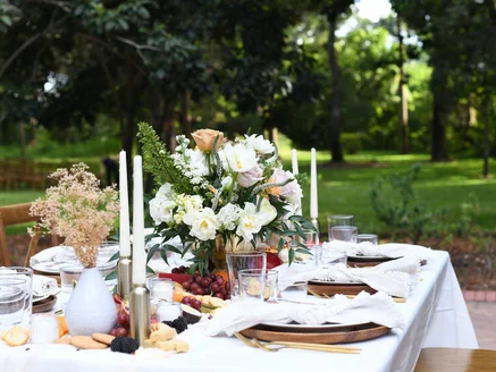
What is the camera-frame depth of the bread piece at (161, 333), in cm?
235.2
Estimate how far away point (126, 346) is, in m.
2.311
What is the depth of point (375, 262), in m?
3.715
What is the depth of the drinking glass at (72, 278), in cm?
304.5
